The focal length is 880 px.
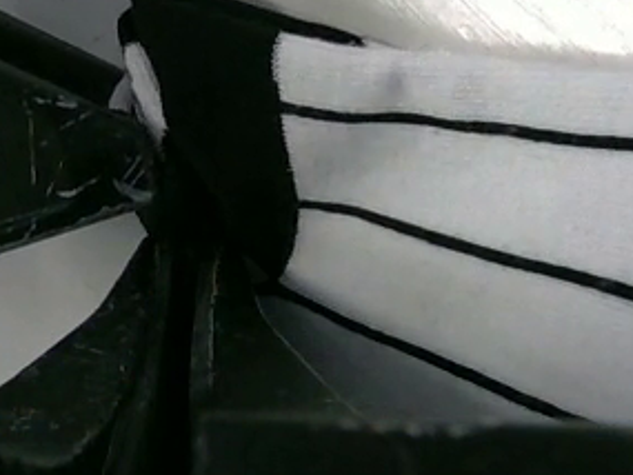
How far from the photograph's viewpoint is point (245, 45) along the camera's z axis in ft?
0.420

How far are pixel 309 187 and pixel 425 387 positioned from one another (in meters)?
0.033

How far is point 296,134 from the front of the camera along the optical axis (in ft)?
0.423

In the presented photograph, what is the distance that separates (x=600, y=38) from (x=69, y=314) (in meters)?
0.138

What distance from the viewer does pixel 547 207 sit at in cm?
11.0

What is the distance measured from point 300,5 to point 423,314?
0.164 ft

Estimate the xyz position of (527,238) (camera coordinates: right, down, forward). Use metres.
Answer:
(0.026, 0.000, 0.113)

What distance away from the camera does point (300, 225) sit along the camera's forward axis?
13.6cm

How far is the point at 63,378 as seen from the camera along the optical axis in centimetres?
8.5

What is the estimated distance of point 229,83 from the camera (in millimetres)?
131

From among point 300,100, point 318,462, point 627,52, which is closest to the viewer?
point 318,462

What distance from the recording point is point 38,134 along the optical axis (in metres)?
0.124

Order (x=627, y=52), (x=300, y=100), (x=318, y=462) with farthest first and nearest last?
1. (x=300, y=100)
2. (x=627, y=52)
3. (x=318, y=462)

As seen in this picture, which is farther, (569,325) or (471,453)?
(569,325)

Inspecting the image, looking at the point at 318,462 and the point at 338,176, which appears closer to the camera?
the point at 318,462

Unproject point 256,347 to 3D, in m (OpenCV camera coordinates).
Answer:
(-0.007, 0.012, 0.096)

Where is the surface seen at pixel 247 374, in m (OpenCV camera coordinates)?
(-0.007, 0.013, 0.088)

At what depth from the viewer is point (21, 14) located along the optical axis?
19.0 centimetres

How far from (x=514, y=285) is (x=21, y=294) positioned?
0.465 ft

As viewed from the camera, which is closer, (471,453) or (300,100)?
(471,453)

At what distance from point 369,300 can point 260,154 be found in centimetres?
2.7

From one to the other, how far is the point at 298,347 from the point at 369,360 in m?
0.014

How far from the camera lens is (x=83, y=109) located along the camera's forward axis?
0.124 metres
